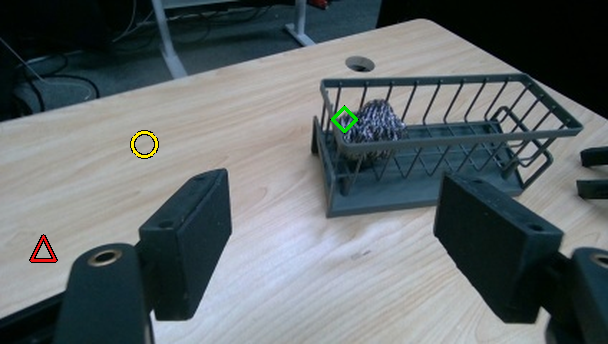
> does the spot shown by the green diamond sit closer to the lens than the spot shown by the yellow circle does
Yes.
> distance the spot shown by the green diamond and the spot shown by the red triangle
~29.3 cm.
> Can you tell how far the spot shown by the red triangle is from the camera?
~27.4 cm.
